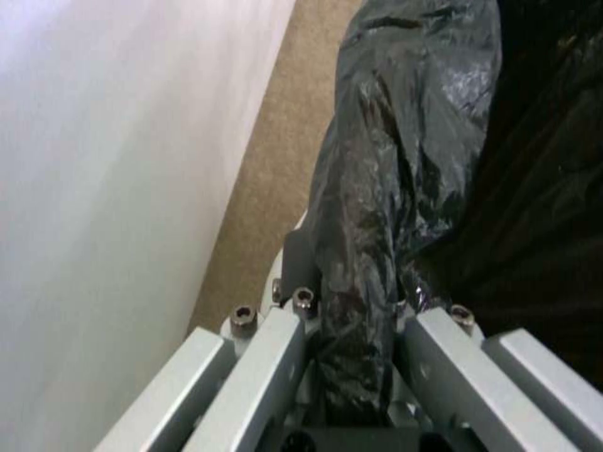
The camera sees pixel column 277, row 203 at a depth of fifty-one centimetres.
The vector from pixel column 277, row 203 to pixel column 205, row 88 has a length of twenty-four centimetres.
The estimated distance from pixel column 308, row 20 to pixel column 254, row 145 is twenty-nine centimetres.
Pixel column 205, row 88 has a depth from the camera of twenty-eight centimetres.
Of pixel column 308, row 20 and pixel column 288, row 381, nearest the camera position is pixel column 288, row 381.
